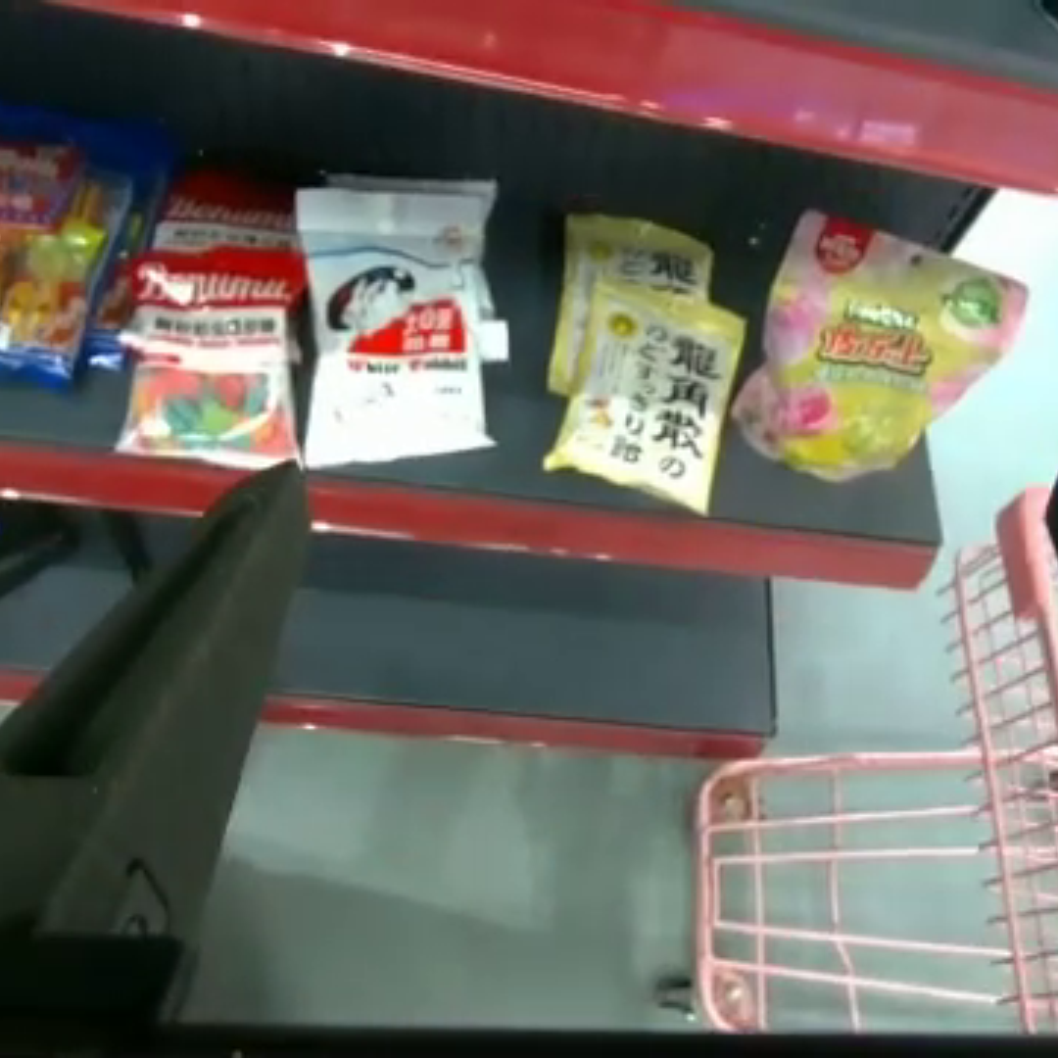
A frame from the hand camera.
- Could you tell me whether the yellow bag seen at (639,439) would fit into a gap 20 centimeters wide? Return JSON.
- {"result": true}
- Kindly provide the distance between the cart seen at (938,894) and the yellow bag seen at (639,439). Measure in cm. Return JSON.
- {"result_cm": 74.6}
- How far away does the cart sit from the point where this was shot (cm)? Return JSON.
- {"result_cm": 115.7}
